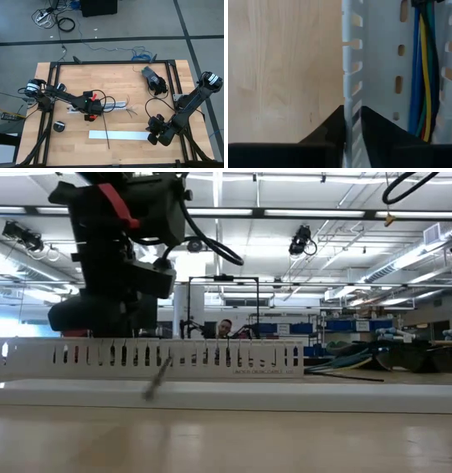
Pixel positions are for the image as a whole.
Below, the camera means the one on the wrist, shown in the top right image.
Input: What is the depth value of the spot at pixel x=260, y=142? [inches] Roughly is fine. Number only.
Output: 8
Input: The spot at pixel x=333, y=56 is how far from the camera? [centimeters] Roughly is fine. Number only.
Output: 13
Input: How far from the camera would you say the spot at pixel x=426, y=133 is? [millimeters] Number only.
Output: 108
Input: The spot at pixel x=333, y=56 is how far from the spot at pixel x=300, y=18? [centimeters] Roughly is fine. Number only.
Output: 5
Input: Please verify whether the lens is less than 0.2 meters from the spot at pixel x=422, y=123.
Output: yep
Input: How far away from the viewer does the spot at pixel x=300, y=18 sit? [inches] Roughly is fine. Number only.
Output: 5
